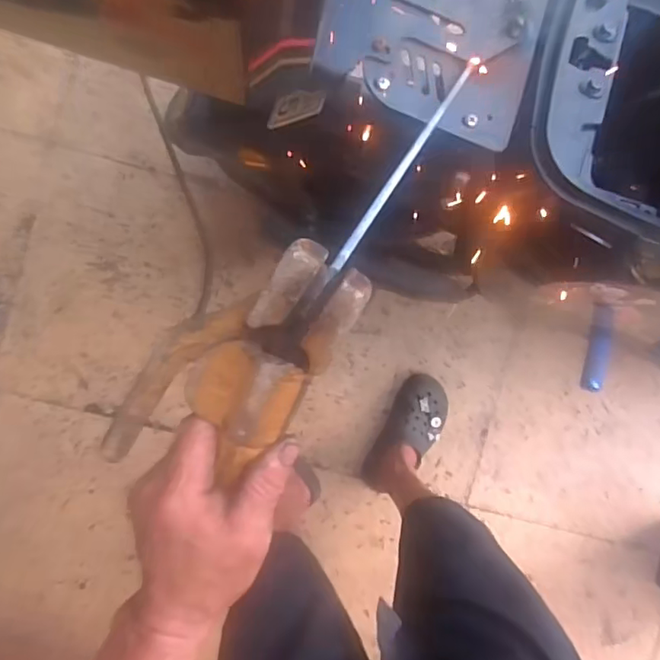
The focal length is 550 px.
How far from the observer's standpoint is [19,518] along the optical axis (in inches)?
47.26

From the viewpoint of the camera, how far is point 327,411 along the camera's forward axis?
3.659 feet

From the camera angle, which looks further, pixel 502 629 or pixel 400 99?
pixel 502 629

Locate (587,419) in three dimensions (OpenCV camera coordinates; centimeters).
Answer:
(53.4, 18.3, 114.3)

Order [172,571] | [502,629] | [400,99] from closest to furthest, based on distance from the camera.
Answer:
1. [172,571]
2. [400,99]
3. [502,629]

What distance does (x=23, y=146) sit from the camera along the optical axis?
1175 mm

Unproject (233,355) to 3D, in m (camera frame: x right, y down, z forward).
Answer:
(-0.052, 0.013, 0.298)

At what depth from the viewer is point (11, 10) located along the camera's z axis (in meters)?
0.311

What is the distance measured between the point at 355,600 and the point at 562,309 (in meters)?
0.718

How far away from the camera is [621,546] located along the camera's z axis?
1153 mm

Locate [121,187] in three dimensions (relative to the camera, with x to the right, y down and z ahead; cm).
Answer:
(-41.4, -28.5, 108.0)

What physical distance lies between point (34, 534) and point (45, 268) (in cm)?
56.8

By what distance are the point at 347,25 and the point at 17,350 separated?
38.74 inches

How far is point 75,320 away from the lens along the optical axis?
1149 millimetres

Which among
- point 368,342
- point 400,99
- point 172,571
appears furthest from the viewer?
point 368,342

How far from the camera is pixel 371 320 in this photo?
1.083 m

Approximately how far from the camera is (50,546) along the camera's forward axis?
1.220 metres

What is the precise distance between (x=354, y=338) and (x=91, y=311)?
55.1 cm

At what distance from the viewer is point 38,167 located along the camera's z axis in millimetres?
1197

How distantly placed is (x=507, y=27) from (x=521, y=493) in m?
0.956

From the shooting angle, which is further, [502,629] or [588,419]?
[588,419]

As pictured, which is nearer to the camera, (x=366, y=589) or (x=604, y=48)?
(x=604, y=48)

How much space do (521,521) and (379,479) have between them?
31.4 centimetres
